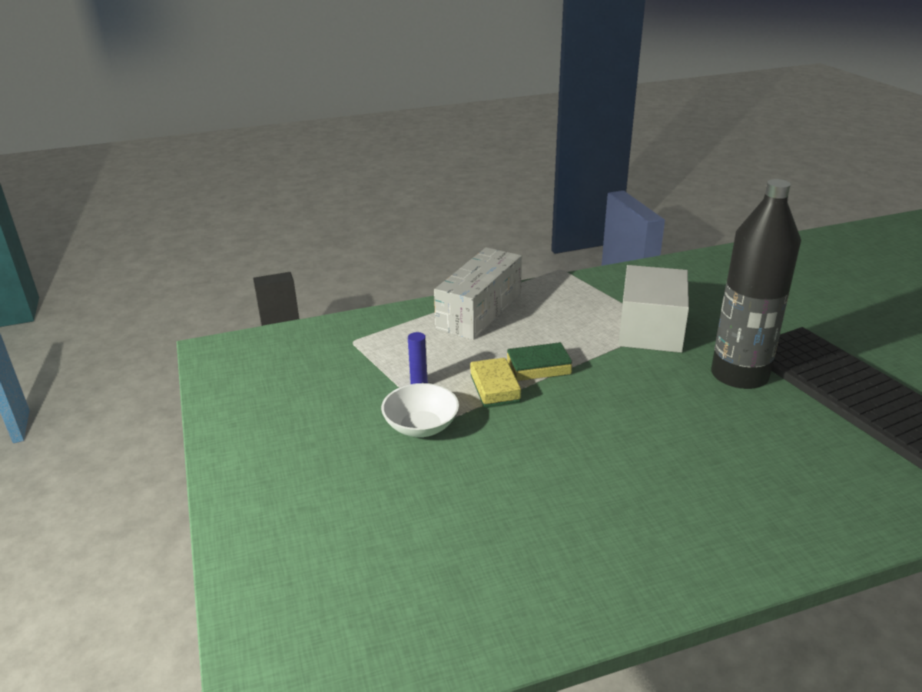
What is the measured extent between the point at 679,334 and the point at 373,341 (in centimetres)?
50.2

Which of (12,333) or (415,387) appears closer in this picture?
(415,387)

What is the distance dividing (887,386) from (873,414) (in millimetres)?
85

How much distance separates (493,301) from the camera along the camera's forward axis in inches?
54.06

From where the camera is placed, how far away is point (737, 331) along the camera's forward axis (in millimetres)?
1170

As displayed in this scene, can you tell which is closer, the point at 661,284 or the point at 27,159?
the point at 661,284

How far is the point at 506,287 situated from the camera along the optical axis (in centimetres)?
140.8

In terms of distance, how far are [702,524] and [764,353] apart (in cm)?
33.0

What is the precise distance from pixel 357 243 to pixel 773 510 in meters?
3.003

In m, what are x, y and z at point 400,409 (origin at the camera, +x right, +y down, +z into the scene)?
(-0.088, 0.092, 1.161)

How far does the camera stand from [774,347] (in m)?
1.188

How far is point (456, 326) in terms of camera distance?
1.345 m

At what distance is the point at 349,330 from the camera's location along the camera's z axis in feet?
4.519

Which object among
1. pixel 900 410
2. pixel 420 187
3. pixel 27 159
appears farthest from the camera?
pixel 27 159

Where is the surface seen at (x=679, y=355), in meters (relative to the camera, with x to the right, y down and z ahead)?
(0.355, 0.016, 1.293)

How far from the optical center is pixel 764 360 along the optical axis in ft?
3.895

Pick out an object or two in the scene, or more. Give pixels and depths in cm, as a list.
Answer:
- cylinder (417, 357): 119.3 cm

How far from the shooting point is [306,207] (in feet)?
13.671
